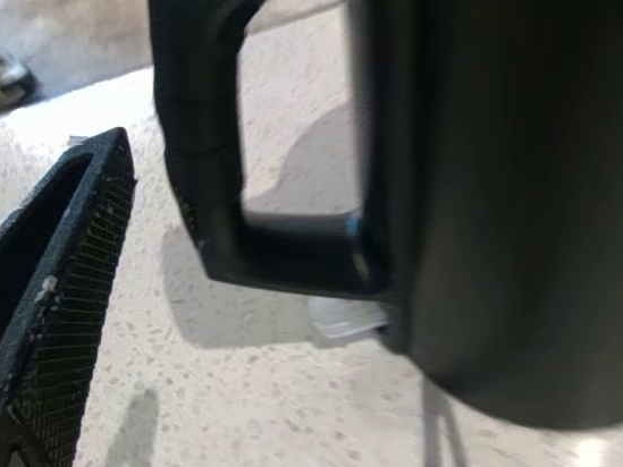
The picture puts the surface at x=402, y=158 at a depth of 18.6 centimetres.
In camera coordinates, the surface at x=233, y=79 has a depth of 16.2 centimetres.
The surface at x=415, y=57 has a depth from the camera of 15.9 centimetres.
